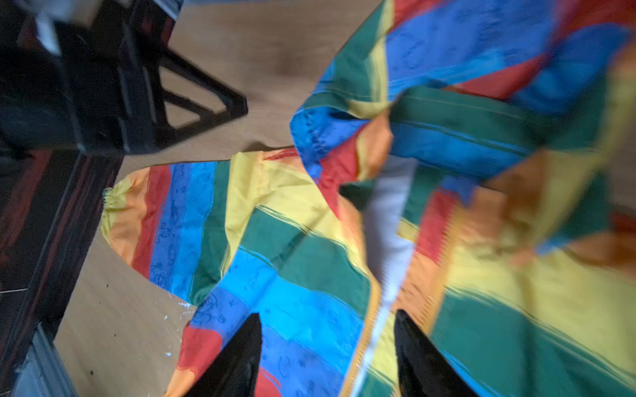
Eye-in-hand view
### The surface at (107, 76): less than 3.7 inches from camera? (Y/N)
N

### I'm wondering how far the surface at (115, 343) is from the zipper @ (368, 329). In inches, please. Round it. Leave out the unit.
18

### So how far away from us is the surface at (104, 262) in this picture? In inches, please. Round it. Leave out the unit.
17

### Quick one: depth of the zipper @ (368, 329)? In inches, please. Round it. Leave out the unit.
8

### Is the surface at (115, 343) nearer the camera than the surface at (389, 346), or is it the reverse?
surface at (389, 346)

